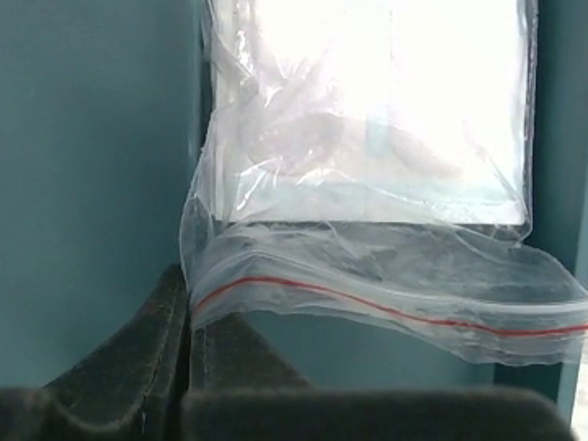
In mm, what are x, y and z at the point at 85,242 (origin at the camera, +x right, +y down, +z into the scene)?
(-51, 5, 152)

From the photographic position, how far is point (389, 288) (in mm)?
139

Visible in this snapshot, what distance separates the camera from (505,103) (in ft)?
0.458

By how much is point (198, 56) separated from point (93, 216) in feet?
0.149

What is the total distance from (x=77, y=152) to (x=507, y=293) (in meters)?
0.101

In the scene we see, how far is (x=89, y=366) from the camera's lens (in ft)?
0.287

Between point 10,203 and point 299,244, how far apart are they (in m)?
0.071

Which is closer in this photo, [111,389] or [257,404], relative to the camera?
[257,404]

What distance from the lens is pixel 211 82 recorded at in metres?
0.140

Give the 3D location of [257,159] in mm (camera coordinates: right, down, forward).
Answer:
(-8, -13, 136)

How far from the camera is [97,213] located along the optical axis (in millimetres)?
150

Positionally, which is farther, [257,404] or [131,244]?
[131,244]

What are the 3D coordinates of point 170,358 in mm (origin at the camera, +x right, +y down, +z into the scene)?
(-17, 19, 90)

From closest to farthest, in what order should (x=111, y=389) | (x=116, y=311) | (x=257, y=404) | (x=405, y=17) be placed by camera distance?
(x=257, y=404) < (x=111, y=389) < (x=405, y=17) < (x=116, y=311)

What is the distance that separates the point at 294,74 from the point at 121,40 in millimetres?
41

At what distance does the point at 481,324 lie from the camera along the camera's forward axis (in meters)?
0.139

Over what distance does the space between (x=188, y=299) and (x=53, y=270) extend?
5.3cm

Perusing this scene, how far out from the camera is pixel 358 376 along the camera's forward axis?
0.164 m

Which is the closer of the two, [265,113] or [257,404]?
[257,404]

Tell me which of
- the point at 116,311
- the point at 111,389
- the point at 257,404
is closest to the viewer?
the point at 257,404

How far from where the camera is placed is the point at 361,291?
0.138 m

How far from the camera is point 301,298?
0.137 m

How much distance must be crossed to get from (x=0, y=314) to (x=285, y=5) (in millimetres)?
102
